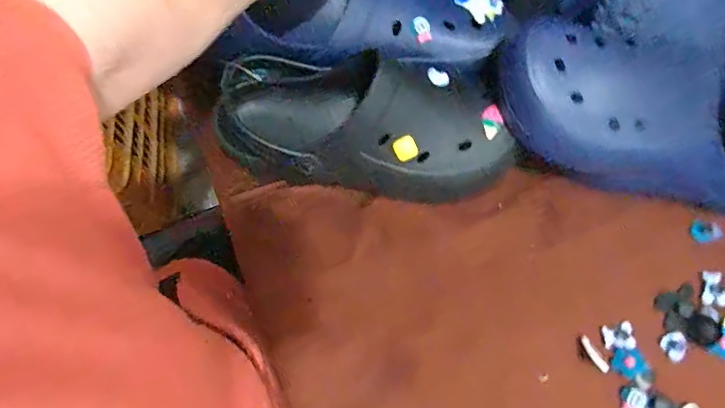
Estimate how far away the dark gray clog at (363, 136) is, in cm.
43.8
